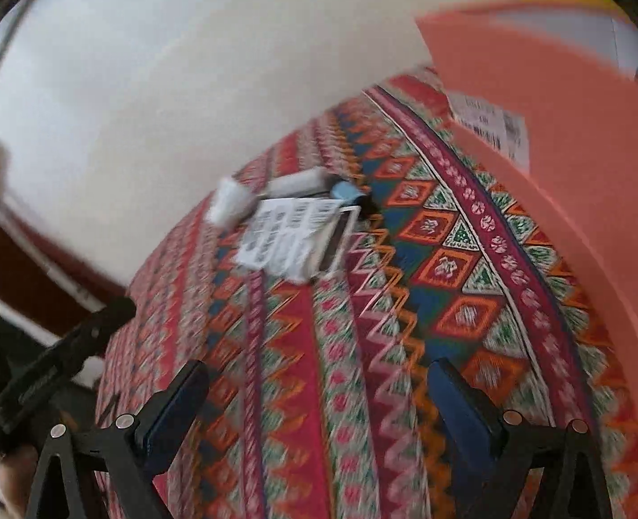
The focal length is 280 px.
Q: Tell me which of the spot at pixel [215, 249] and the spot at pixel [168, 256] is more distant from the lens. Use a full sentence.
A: Ranking the spot at pixel [215, 249] and the spot at pixel [168, 256] by depth, the farther comes out as the spot at pixel [168, 256].
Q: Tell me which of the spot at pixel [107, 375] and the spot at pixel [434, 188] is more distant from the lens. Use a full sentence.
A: Ranking the spot at pixel [107, 375] and the spot at pixel [434, 188] by depth, the farther comes out as the spot at pixel [107, 375].
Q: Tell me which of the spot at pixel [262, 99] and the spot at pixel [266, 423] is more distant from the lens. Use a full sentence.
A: Ranking the spot at pixel [262, 99] and the spot at pixel [266, 423] by depth, the farther comes out as the spot at pixel [262, 99].
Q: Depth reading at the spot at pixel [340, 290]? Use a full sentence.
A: Looking through the camera, the spot at pixel [340, 290] is about 20.9 centimeters away.
